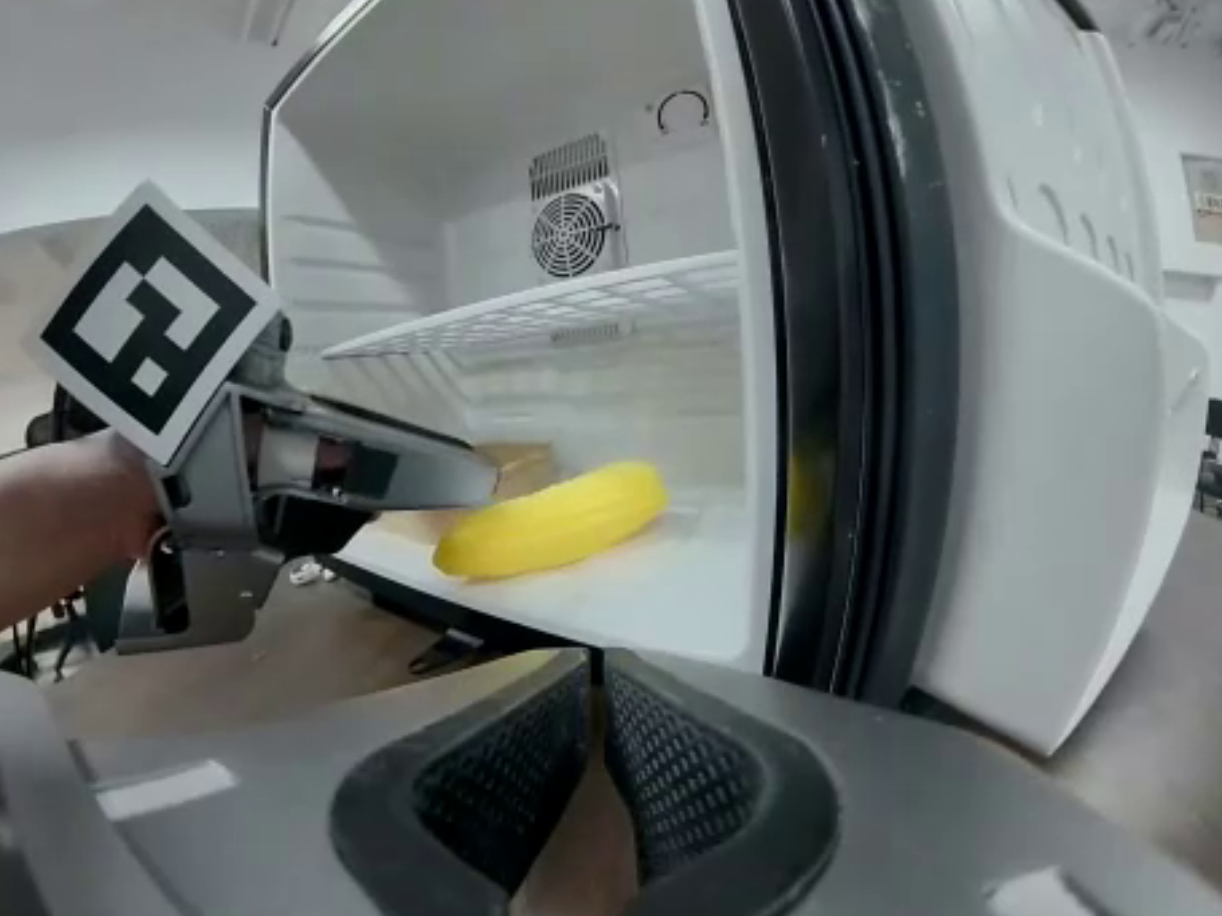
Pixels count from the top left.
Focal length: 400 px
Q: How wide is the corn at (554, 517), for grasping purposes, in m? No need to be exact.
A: 0.05 meters
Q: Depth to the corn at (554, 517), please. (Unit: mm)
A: 251 millimeters
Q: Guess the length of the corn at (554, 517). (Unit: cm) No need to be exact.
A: 16 centimeters
